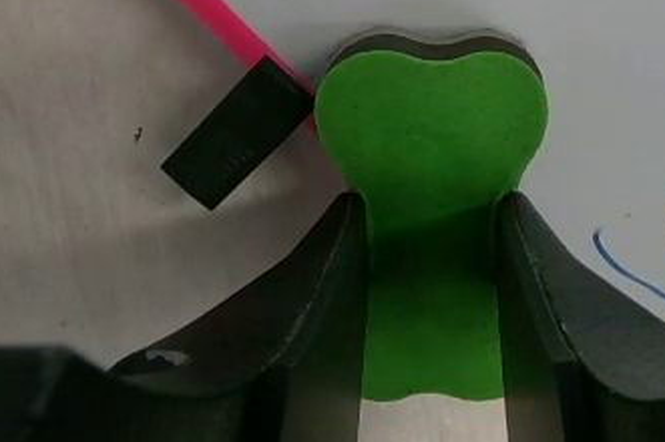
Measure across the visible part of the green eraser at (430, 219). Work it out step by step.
Real size ≈ 6.4 cm
Opposite edges: (430, 43), (430, 390)
Size in the image = 390 - 43 = 347 px
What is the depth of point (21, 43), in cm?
15.6
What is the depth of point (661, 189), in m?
0.150
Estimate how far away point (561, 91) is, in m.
0.146
